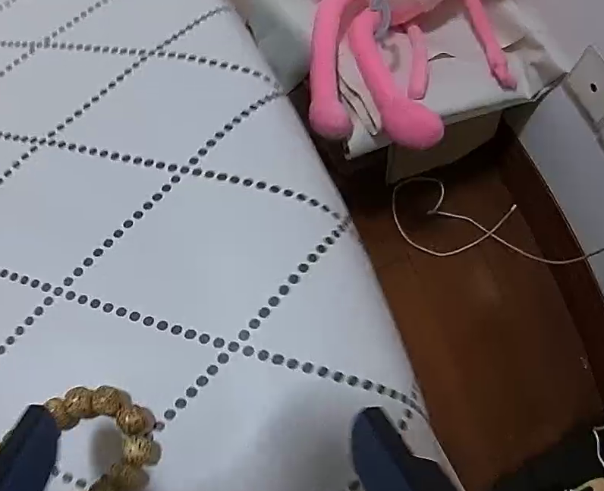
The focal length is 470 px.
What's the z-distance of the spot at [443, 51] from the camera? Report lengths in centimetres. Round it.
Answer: 59
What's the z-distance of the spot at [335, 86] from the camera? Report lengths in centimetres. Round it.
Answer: 52
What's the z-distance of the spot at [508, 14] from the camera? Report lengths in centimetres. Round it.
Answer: 56
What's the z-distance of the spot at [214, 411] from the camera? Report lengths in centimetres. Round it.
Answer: 14
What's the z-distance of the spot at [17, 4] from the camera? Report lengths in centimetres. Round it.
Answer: 21
